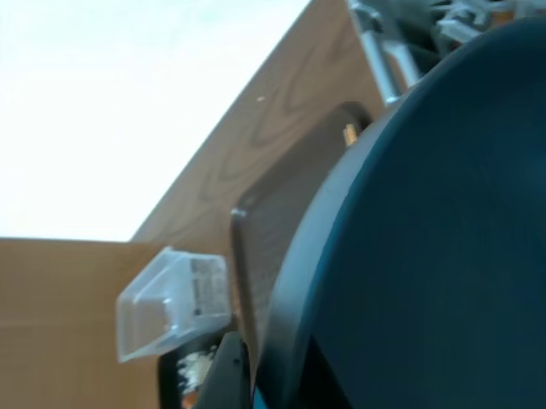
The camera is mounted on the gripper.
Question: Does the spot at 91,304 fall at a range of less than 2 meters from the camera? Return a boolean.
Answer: true

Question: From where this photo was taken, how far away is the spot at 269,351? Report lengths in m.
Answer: ~0.079 meters

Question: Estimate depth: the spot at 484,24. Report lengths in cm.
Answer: ~33.2 centimeters

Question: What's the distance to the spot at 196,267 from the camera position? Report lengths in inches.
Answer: ~25.9 inches

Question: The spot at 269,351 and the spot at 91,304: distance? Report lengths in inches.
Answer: ~46.1 inches

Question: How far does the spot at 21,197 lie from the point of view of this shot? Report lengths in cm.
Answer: ~92.3 centimeters

